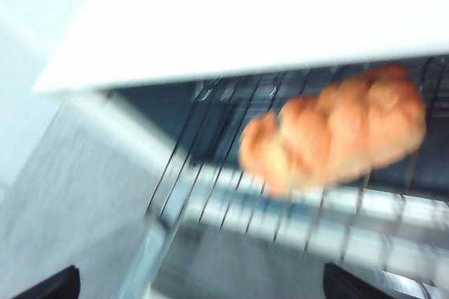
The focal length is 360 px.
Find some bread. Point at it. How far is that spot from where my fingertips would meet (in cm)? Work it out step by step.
Where the fingertips would meet: pixel (203, 275), depth ≈ 12.3 cm
Bread: pixel (365, 122), depth ≈ 19.3 cm
Forward = object depth − fingertip depth = 19.3 − 12.3 = 7.0 cm
Right of the fingertips ≈ 8.7 cm
Down from the fingertips ≈ -6.5 cm
Distance = √(forward² + right² + down²) = √(7.0² + 8.7² + (-6.5)²) = 12.9 cm
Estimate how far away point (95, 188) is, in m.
0.536
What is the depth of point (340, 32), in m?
0.115
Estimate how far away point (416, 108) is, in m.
0.182
